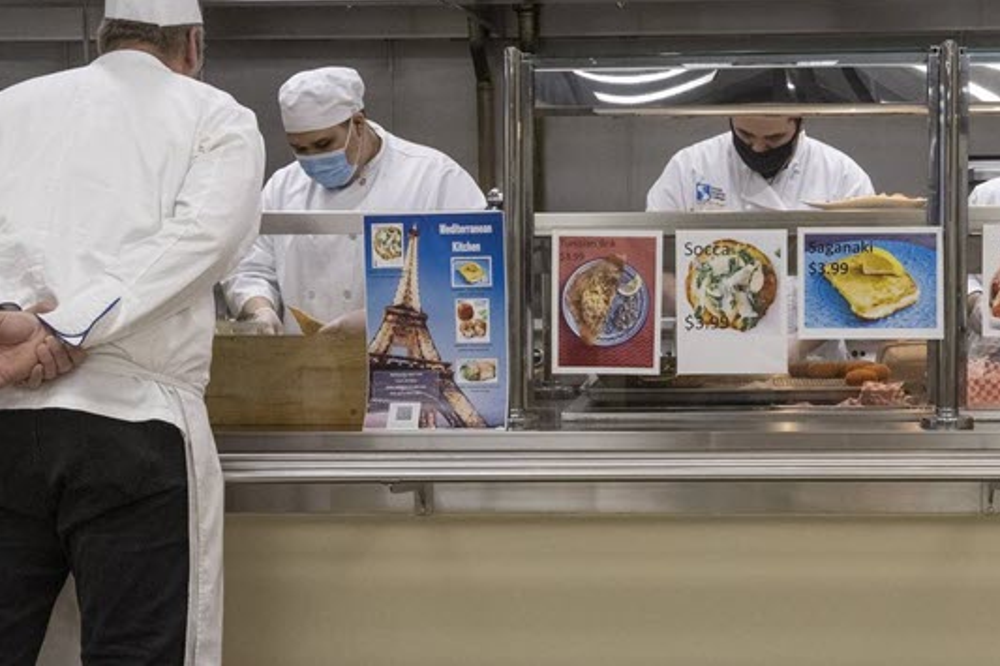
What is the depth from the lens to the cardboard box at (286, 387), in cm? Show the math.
Opposite edges: (207, 386), (367, 384)
Real span across the line of sight ≈ 27.3 cm
Span in the image = √((367 - 207)² + (386 - 384)²) = 160 px
Focal length ≈ 1670 px
Depth = focal length × real span / span in the image = 1670 × 27.3 / 160 = 284.9 cm
